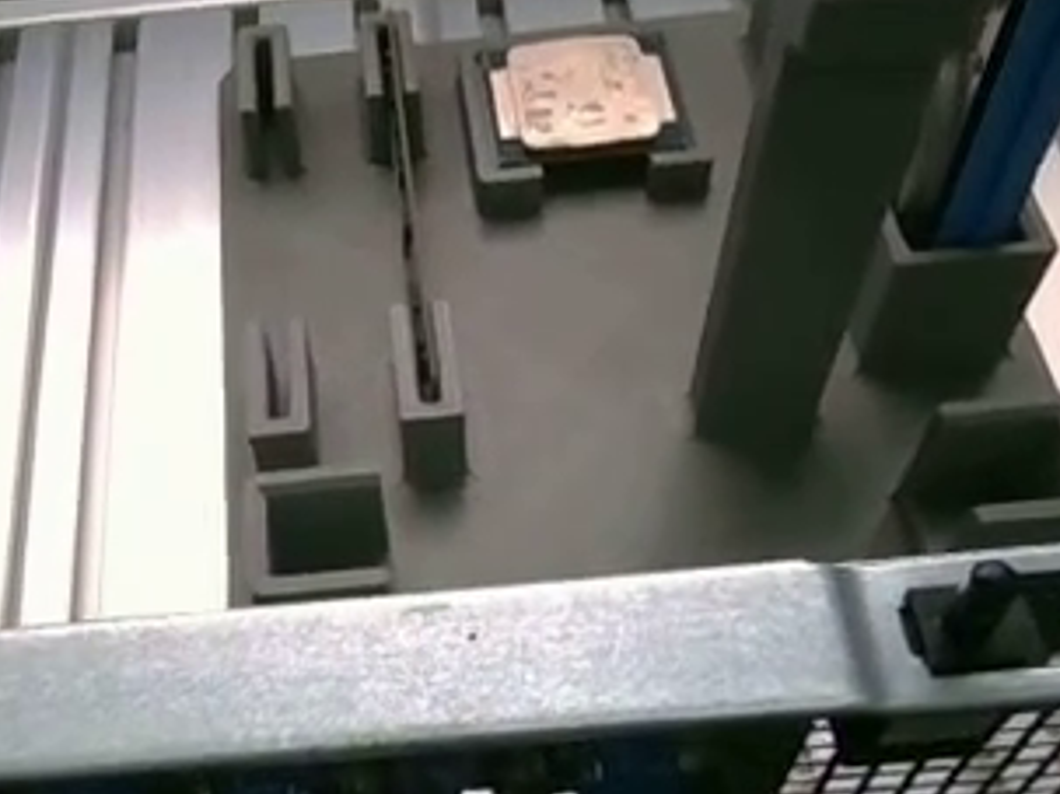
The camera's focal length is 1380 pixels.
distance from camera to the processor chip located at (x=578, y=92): 405 mm
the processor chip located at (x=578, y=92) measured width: 51 mm
